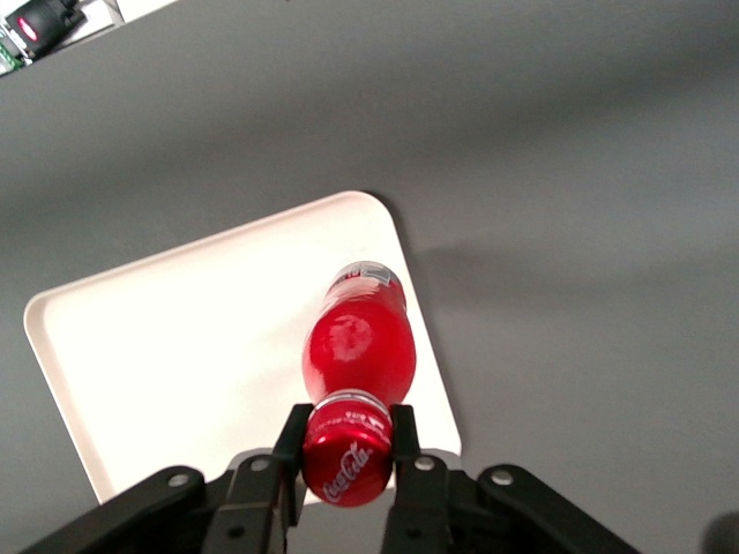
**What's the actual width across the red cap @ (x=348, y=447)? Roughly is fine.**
24 mm

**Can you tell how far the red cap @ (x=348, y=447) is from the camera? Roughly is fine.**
121 mm

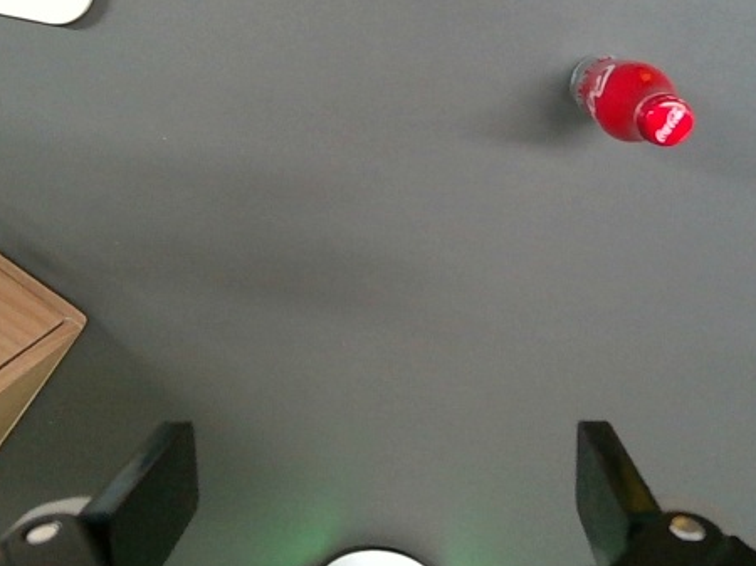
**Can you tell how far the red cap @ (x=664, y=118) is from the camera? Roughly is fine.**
345 mm

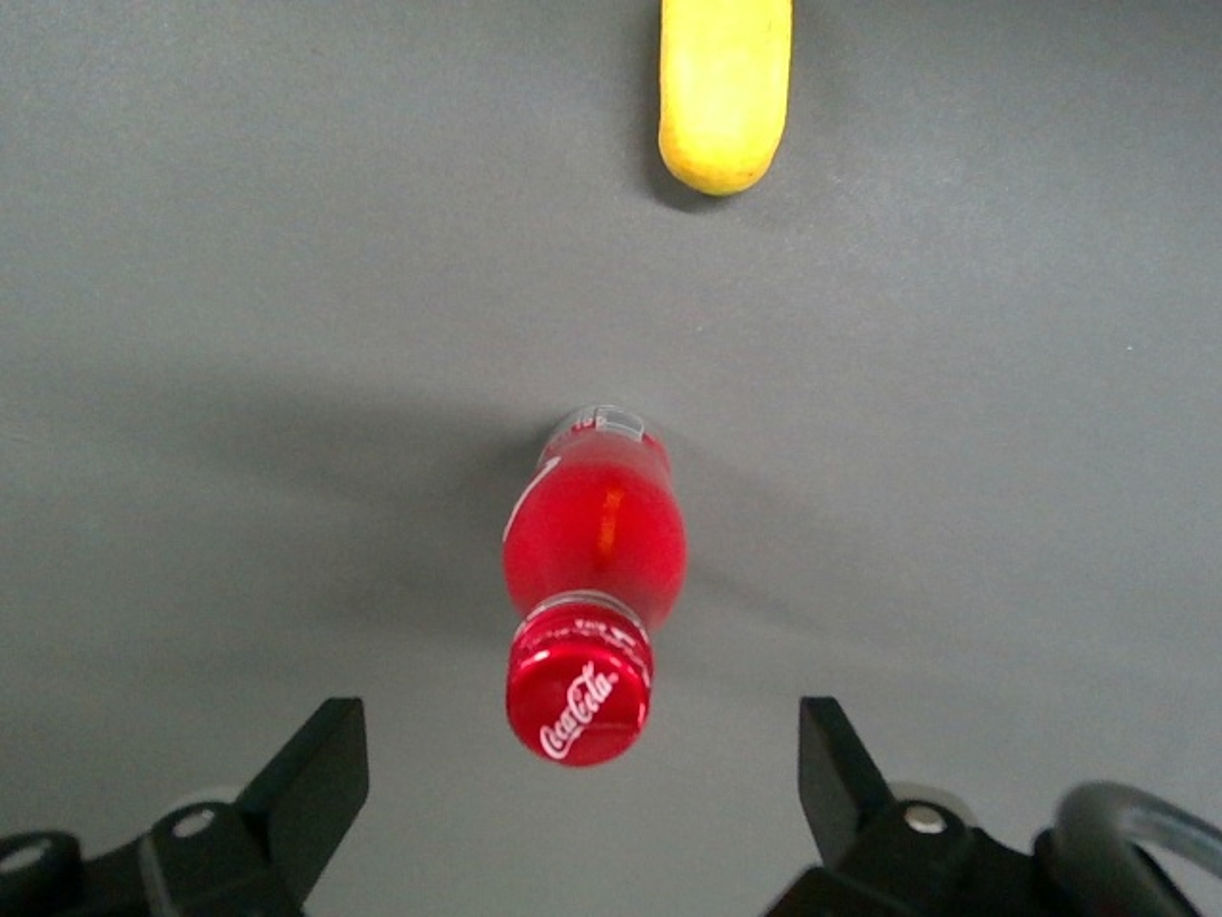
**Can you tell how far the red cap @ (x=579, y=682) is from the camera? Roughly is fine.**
125 mm

